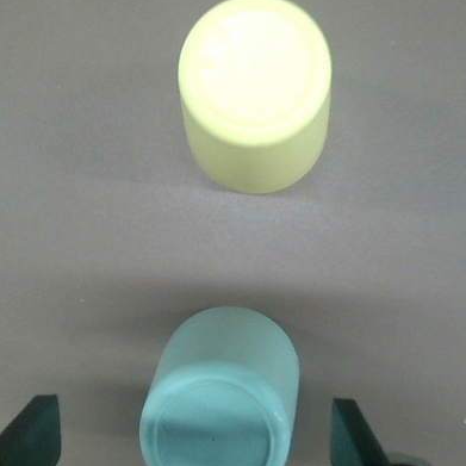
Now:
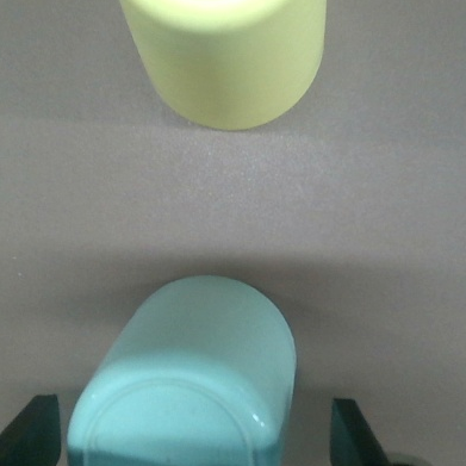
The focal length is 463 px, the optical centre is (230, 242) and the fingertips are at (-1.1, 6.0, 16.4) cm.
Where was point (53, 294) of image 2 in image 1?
[107, 317]
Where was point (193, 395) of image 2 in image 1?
[233, 393]
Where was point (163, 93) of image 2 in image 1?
[205, 168]
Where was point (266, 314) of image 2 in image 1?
[279, 338]
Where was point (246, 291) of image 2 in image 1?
[263, 320]
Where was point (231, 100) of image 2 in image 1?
[258, 179]
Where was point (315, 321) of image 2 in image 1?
[315, 344]
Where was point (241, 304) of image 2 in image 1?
[261, 330]
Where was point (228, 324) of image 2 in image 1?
[253, 345]
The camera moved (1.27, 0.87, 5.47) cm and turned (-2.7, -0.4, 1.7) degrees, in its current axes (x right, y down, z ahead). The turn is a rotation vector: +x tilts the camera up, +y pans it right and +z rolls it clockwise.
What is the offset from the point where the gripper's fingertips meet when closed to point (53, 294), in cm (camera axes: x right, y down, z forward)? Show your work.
Same point in image 1: (107, 317)
Lens distortion: small
Corrected for the turn = (107, 317) rotated by (2.7, 0.4, -1.7) degrees = (113, 298)
Shift in x = 113 - 53 = 60 px
Pixels from centre = 113 - 230 = -117 px
Depth = (focal length * move right - pixels from centre * move ahead) / shift = (463 * 1.27 - (-117) * 5.47) / 60 = (588.01 - (-639.99)) / 60 = 1228 / 60 = 20.5 cm
Right of the camera = (x - centre x) * depth / focal length = (53 - 230) * 20.5 / 463 = -7.8 cm
Down from the camera = (y - centre y) * depth / focal length = (294 - 242) * 20.5 / 463 = 2.3 cm
From the fingertips = (right, down, depth) - fingertips = (-7.8, 2.3, 20.5) - (-1.1, 6.0, 16.4) = (-6.7, -3.7, 4.1) cm
Would closing now pinch that exact spot? no
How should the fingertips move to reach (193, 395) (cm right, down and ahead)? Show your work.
Same point in image 1: (233, 393)
Lens distortion: small
Corrected for the turn = (233, 393) rotated by (2.7, 0.4, -1.7) degrees = (240, 369)
Shift in x = 240 - 193 = 47 px
Pixels from centre = 240 - 230 = 10 px
Depth = (focal length * move right - pixels from centre * move ahead) / shift = (463 * 1.27 - 10 * 5.47) / 47 = (588.01 - 54.7) / 47 = 533.31 / 47 = 11.3 cm
Right of the camera = (x - centre x) * depth / focal length = (193 - 230) * 11.3 / 463 = -0.9 cm
Down from the camera = (y - centre y) * depth / focal length = (395 - 242) * 11.3 / 463 = 3.7 cm
From the fingertips = (right, down, depth) - fingertips = (-0.9, 3.7, 11.3) - (-1.1, 6.0, 16.4) = (0.2, -2.3, -5.1) cm
Would closing now pinch that exact spot? no
